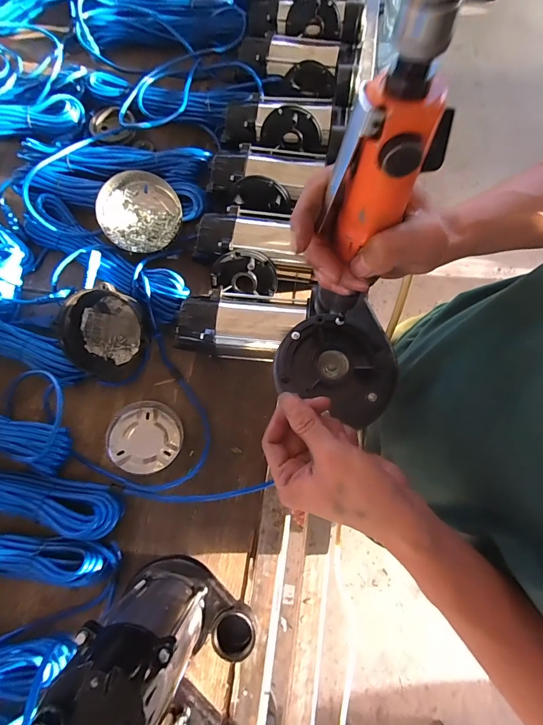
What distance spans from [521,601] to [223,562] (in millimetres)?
387

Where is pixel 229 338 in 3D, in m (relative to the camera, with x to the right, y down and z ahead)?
(-0.062, -0.037, 0.543)

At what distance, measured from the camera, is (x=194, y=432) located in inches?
23.48

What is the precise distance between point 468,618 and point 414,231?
26.6 cm

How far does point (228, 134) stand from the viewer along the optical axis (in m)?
0.663

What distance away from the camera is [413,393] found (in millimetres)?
368

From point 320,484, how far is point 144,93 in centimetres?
81.2

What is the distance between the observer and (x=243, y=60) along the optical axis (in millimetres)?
692

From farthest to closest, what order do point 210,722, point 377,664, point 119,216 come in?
1. point 377,664
2. point 119,216
3. point 210,722

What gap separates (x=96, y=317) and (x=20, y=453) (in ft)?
0.748

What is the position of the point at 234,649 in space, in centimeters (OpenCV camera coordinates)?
(-4.6, 35.9, 46.7)

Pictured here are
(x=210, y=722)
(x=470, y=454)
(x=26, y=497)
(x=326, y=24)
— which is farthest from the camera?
(x=326, y=24)

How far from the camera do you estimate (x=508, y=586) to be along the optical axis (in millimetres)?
280

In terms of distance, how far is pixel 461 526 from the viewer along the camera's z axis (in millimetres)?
317

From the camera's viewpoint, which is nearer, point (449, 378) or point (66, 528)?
point (449, 378)

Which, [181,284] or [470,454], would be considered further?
[181,284]

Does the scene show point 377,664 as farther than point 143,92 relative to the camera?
Yes

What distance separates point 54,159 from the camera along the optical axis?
674mm

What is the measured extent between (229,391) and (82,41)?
2.776ft

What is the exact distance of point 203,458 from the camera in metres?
0.575

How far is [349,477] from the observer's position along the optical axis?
267 millimetres

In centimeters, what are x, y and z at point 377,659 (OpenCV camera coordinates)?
(33.6, 94.0, 118.6)

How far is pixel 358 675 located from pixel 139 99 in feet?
5.396
